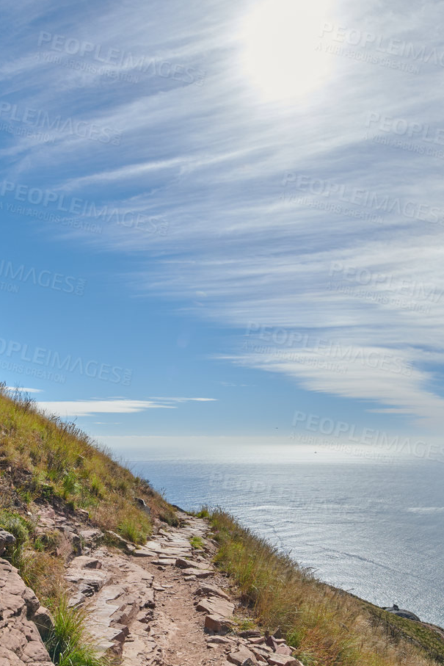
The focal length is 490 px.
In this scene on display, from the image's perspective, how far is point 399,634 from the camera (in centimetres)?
1723

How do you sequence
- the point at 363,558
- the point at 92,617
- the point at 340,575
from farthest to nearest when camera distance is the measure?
1. the point at 363,558
2. the point at 340,575
3. the point at 92,617

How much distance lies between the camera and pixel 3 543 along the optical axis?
233 inches

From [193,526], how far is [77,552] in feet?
29.5

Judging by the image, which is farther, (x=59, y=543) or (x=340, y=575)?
(x=340, y=575)

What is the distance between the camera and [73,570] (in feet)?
25.2

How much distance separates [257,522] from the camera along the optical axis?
7283 cm

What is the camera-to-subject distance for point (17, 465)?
9.21m

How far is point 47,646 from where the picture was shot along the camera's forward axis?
5.12 metres

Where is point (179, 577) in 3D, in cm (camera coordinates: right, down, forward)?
(-94, 547, 1001)

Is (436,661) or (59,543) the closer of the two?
(59,543)

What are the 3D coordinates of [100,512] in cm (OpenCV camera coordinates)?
(-297, 444, 1104)

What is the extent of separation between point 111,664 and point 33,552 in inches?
78.5

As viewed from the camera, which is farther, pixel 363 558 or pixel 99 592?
pixel 363 558

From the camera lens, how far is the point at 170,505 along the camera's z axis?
19756 millimetres

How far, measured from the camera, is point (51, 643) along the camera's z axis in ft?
16.9

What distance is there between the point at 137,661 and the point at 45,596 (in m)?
1.63

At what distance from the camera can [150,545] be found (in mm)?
11882

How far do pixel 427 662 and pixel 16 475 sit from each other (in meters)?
11.6

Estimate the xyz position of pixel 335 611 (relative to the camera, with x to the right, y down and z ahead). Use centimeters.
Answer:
(227, 571, 945)

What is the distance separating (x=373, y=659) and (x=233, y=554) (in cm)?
516

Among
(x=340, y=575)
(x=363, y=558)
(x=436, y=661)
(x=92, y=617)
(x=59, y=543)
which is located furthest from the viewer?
(x=363, y=558)

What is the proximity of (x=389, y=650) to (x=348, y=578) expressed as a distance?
46747 mm
